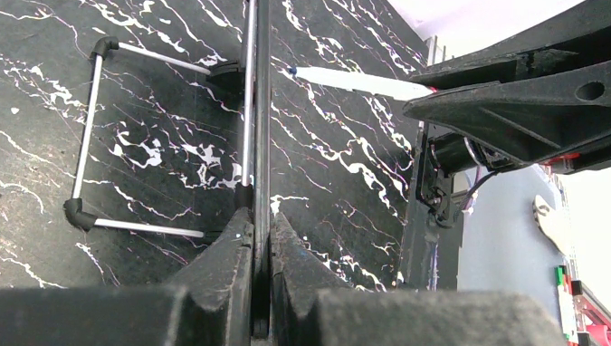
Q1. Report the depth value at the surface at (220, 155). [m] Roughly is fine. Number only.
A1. 0.36

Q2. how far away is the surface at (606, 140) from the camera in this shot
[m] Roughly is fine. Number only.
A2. 0.21

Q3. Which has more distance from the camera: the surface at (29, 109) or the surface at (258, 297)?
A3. surface at (29, 109)

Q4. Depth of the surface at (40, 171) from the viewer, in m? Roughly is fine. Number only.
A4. 0.25

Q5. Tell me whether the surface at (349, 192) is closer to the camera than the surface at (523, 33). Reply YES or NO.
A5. NO

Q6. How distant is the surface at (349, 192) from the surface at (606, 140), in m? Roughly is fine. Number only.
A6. 0.28

